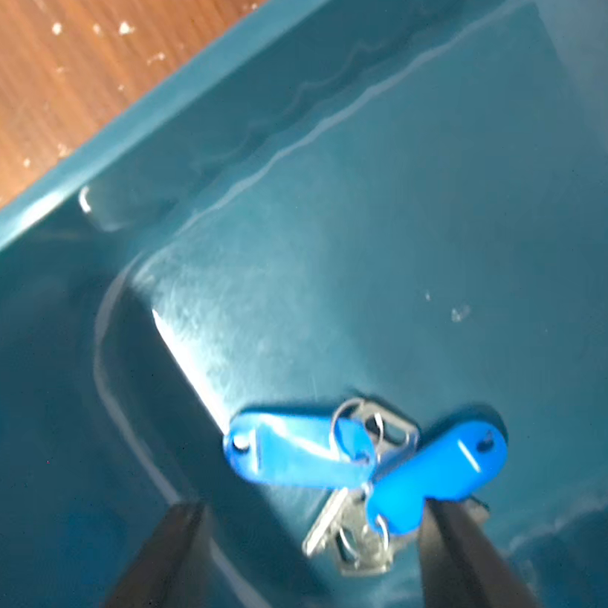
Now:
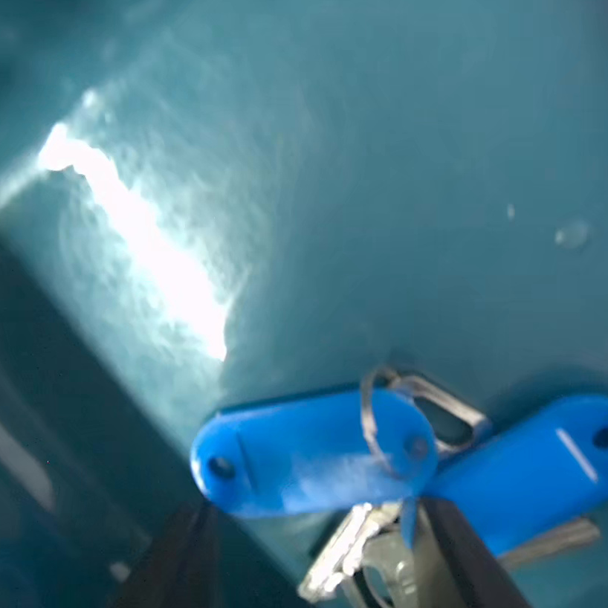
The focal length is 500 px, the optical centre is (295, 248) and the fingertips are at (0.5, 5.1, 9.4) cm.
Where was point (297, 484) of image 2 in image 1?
[287, 466]
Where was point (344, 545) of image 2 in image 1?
[332, 514]
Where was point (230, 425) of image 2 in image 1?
[250, 421]
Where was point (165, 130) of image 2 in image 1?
[242, 237]
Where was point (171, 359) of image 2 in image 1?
[227, 371]
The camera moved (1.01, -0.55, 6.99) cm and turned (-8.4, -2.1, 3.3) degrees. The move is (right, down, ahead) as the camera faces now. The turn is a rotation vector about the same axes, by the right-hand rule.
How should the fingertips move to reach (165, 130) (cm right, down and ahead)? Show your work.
Same point in image 1: (242, 237)
Lens distortion: small
With the camera's turn undone = (242, 237) rotated by (8.4, 2.1, -3.3) degrees = (257, 166)
Shift in x = 257 - 165 = 92 px
Pixels from centre = 257 - 295 = -38 px
Depth = (focal length * move right - pixels from centre * move ahead) / shift = (500 * 1.01 - (-38) * 6.99) / 92 = (505 - (-265.62)) / 92 = 770.62 / 92 = 8.4 cm
Right of the camera = (x - centre x) * depth / focal length = (165 - 295) * 8.4 / 500 = -2.2 cm
Down from the camera = (y - centre y) * depth / focal length = (130 - 248) * 8.4 / 500 = -2.0 cm
Offset = (right, down, depth) - fingertips = (-2.2, -2.0, 8.4) - (0.5, 5.1, 9.4) = (-2.7, -7.1, -1.0) cm
Between the fingers? no
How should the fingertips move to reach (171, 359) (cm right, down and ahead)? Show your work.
Same point in image 1: (227, 371)
Lens distortion: small
With the camera's turn undone = (227, 371) rotated by (8.4, 2.1, -3.3) degrees = (252, 298)
Shift in x = 252 - 171 = 81 px
Pixels from centre = 252 - 295 = -43 px
Depth = (focal length * move right - pixels from centre * move ahead) / shift = (500 * 1.01 - (-43) * 6.99) / 81 = (505 - (-300.57)) / 81 = 805.57 / 81 = 9.9 cm
Right of the camera = (x - centre x) * depth / focal length = (171 - 295) * 9.9 / 500 = -2.5 cm
Down from the camera = (y - centre y) * depth / focal length = (359 - 248) * 9.9 / 500 = 2.2 cm
Offset = (right, down, depth) - fingertips = (-2.5, 2.2, 9.9) - (0.5, 5.1, 9.4) = (-3.0, -2.9, 0.5) cm
Between the fingers? no
